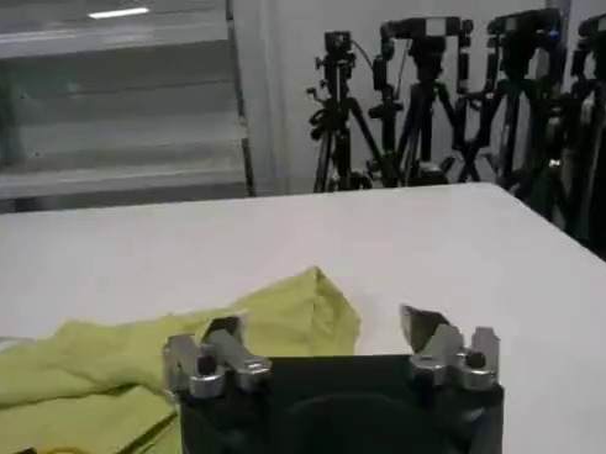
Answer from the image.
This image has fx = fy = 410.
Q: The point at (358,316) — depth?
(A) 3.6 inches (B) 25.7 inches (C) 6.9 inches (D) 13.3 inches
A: D
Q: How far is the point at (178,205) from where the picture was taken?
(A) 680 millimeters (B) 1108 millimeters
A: A
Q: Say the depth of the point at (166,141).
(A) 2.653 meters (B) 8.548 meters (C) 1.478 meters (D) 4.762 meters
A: C
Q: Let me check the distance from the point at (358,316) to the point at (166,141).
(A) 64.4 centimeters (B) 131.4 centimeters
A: B
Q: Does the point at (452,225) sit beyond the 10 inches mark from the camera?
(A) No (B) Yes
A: B
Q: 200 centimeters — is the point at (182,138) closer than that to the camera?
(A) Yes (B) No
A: A
